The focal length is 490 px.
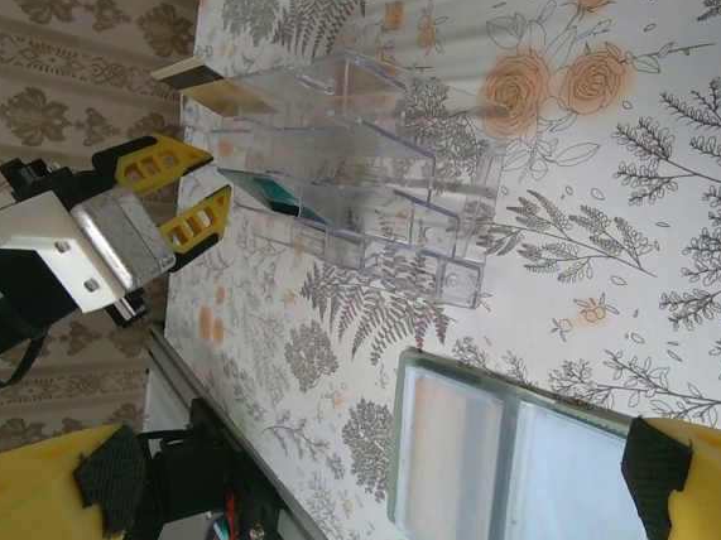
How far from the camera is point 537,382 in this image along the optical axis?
0.224 metres

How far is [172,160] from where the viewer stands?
11.48 inches

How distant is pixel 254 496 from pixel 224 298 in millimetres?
194

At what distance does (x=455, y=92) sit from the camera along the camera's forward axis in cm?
26.6

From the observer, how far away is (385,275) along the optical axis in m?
0.310

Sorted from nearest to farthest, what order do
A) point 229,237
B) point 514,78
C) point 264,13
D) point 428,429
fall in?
point 514,78, point 428,429, point 264,13, point 229,237

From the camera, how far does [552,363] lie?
0.713 ft

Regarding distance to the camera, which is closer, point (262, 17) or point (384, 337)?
point (384, 337)

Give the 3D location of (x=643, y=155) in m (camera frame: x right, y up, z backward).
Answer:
(0.111, 0.045, -0.186)

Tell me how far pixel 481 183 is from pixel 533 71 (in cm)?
5.8

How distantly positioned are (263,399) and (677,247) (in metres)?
0.356

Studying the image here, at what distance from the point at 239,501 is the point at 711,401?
0.404 meters

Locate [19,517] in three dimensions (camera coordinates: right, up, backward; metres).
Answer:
(-0.044, -0.032, -0.066)

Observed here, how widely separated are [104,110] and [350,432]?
53.5 centimetres

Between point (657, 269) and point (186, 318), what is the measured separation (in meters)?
0.542

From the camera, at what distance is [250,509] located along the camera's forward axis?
0.435m

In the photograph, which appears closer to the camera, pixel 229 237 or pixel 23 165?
pixel 23 165

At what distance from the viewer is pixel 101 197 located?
205 millimetres

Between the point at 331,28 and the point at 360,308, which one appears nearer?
the point at 360,308

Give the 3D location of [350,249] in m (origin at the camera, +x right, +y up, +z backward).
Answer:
(-0.007, 0.014, -0.339)

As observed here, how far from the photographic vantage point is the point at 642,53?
187 mm

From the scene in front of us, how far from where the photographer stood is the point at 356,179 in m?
0.335

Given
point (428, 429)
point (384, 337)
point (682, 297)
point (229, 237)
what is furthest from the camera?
point (229, 237)
